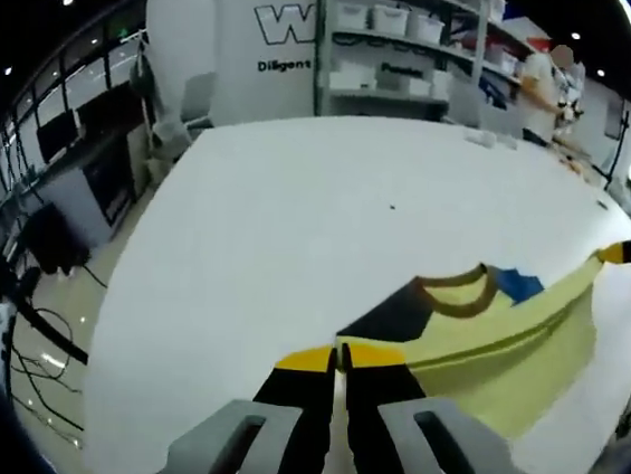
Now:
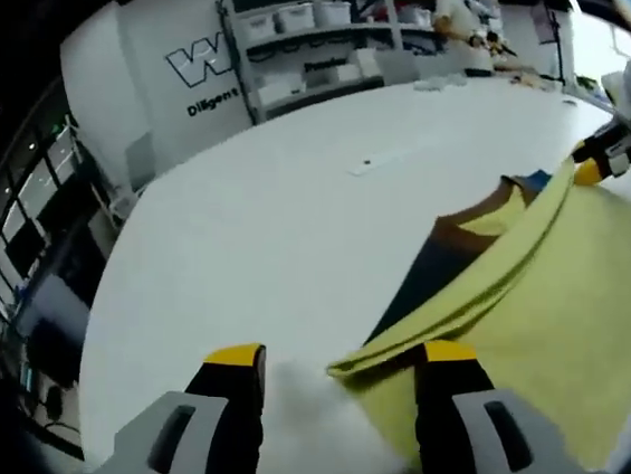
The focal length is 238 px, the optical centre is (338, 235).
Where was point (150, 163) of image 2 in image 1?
[206, 100]
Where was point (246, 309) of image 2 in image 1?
[274, 285]
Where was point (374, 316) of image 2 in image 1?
[349, 321]
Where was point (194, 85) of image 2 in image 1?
[272, 44]
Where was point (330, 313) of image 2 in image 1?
[325, 309]
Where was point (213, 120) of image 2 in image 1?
[279, 82]
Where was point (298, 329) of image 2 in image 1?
[303, 311]
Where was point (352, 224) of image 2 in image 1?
[361, 256]
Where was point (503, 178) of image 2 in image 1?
[480, 264]
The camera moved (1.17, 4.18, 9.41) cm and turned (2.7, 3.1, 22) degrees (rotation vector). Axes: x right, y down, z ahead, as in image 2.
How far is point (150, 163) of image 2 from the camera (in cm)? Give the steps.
Match in image 1: (206, 100)
Lens distortion: too large to triangulate
Depth by eye ≈ 127.2 cm
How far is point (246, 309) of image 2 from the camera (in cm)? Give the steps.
Match in image 1: (274, 285)
Lens distortion: too large to triangulate
Depth by eye ≈ 16.8 cm
